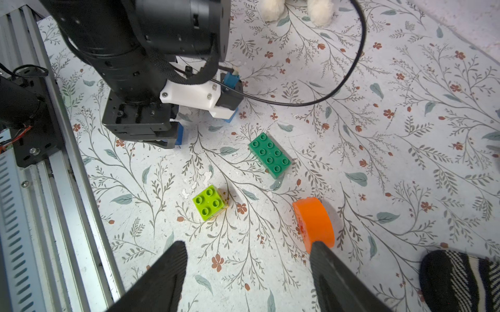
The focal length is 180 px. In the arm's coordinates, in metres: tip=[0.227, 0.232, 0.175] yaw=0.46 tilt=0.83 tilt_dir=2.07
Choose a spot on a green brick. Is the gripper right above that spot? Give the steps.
Green brick: pixel (269, 156)
Spot straight below the gripper: (253, 235)
Error right in the image ~ 0.026 m
Error up in the image ~ 0.103 m
Image right, in the arm's axes = (cos(yaw), sin(yaw)) = (cos(0.46), sin(0.46)) = (0.896, 0.444)
Image up, in the arm's axes = (-sin(yaw), cos(yaw)) = (-0.444, 0.896)
Move = error right * image right + error up * image up = 0.026 * (0.896, 0.444) + 0.103 * (-0.444, 0.896) = (-0.022, 0.104) m
New position = tip + move = (0.227, 0.232) + (-0.022, 0.104) = (0.205, 0.336) m
Length of the move = sqrt((-0.022)**2 + 0.104**2) = 0.106 m
Lined up (within 0.02 m)? 0.106 >= 0.02, so no
